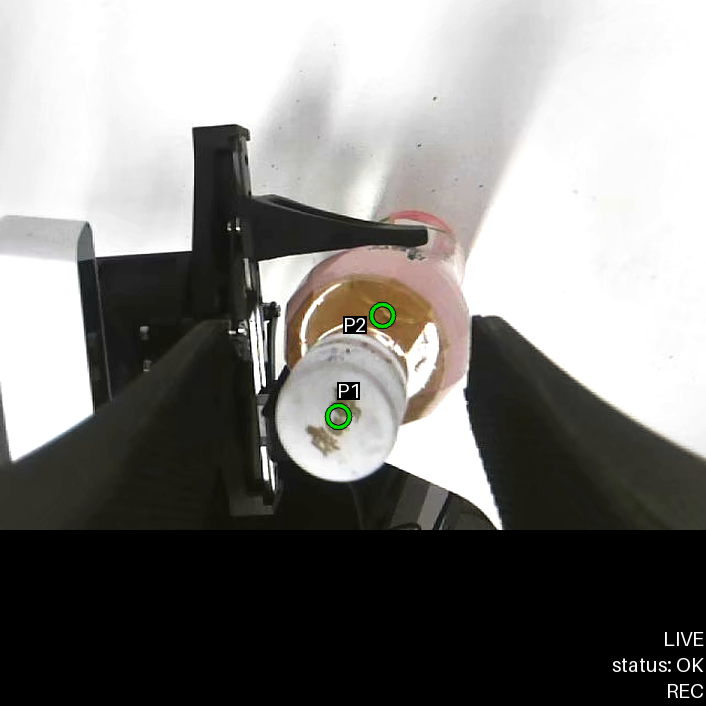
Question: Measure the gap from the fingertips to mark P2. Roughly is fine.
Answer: approx. 1 inch

